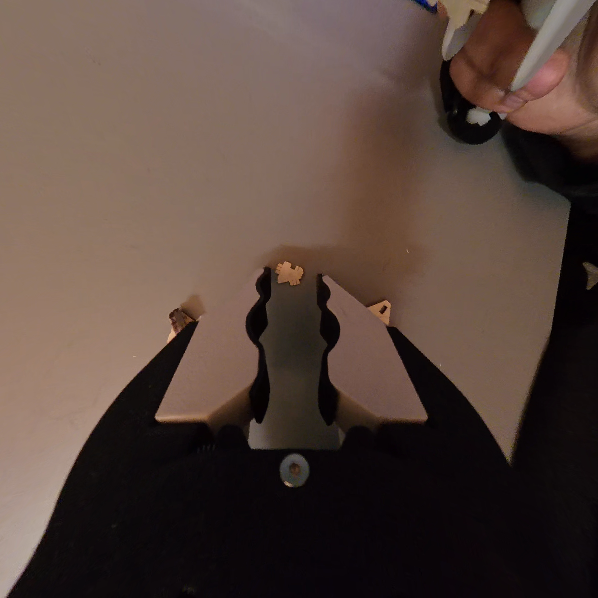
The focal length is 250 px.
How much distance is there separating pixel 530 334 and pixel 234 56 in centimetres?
28.1

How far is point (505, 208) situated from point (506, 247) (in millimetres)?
30

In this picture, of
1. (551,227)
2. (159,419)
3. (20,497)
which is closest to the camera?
(159,419)

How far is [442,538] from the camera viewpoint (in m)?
0.04

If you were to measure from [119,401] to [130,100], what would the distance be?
0.556 feet

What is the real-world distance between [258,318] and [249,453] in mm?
56

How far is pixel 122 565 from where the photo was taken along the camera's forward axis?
3.9cm

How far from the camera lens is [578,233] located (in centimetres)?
21.0

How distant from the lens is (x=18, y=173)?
0.13 m

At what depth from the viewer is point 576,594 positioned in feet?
0.45

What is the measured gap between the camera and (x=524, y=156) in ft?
0.64

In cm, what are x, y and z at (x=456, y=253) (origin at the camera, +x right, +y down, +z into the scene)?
(11.3, -3.2, 18.0)

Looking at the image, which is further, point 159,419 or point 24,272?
point 24,272

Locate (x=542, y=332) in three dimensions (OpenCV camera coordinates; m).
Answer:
(0.184, 0.026, 0.190)

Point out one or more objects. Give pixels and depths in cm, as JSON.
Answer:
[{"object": "tabletop", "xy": [162, 145], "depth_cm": 14.7}]

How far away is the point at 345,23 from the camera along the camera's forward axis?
6.82 inches

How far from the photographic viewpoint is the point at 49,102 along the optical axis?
0.14 m

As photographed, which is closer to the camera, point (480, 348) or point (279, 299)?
point (279, 299)
